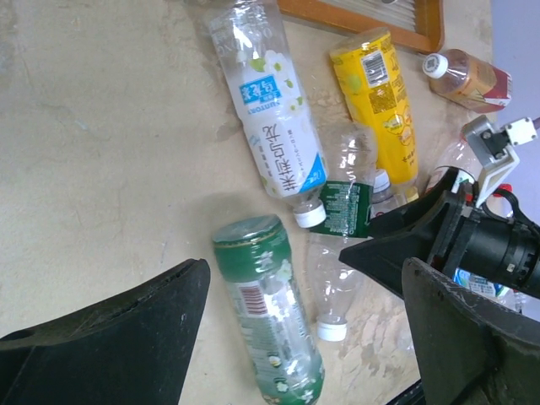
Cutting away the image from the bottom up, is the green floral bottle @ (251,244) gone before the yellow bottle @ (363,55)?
Yes.
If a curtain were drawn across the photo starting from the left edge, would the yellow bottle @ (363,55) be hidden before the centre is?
No.
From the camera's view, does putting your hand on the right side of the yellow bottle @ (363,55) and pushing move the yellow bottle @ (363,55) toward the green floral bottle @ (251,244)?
Yes.
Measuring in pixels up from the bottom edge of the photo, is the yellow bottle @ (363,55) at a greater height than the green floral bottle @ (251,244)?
Yes.
